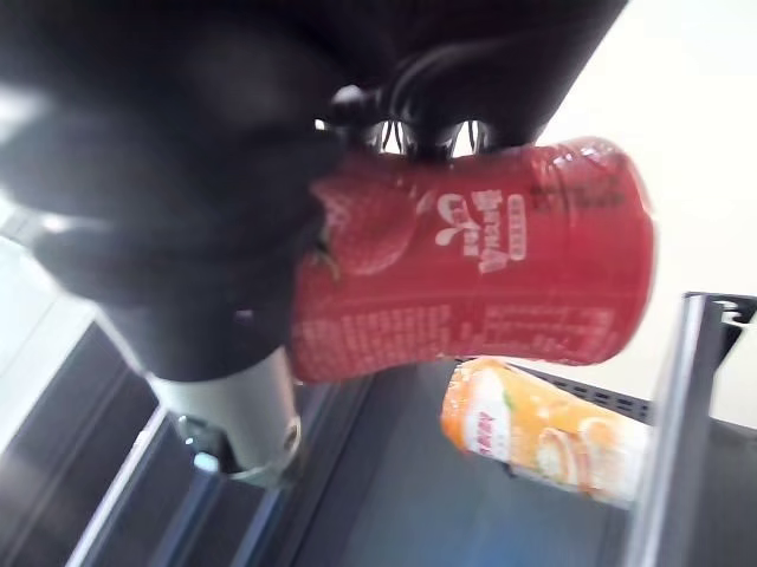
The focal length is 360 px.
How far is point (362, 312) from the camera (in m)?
0.075
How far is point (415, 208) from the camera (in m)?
0.074
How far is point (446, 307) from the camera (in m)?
0.077
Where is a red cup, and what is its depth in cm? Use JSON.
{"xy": [513, 253], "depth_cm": 7.4}
